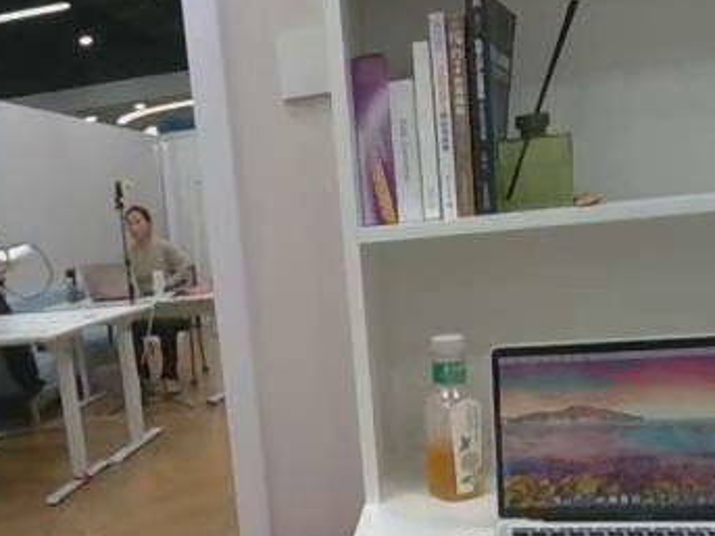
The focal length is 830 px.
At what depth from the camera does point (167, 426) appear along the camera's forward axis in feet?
14.432

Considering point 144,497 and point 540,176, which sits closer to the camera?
point 540,176

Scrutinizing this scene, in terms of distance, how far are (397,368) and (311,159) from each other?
1.096 feet

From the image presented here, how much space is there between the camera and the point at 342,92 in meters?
0.986

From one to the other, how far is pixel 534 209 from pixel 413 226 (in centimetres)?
17.7

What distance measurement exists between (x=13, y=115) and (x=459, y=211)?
191.01 inches

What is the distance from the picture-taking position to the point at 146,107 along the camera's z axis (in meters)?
5.951

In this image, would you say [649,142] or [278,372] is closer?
[649,142]

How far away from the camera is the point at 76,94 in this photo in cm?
618.3

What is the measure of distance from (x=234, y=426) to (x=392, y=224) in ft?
1.463

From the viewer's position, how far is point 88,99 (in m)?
6.116

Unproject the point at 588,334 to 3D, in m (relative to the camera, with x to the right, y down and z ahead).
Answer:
(0.320, 0.097, 1.199)

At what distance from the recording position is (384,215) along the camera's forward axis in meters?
1.052

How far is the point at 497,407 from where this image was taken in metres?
0.890

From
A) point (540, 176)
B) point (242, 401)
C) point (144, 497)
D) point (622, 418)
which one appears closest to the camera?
point (622, 418)

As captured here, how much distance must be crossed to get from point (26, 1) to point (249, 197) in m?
5.657

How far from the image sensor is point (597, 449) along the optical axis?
88.5cm

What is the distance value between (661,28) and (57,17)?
19.496ft

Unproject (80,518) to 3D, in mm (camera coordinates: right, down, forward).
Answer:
(-1094, 988, 3067)

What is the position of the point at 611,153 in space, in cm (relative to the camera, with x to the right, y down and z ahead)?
(33.7, -14.9, 118.8)

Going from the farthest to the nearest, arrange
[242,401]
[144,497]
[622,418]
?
[144,497], [242,401], [622,418]

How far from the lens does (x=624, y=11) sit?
1.172 meters

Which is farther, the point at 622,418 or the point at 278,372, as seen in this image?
the point at 278,372
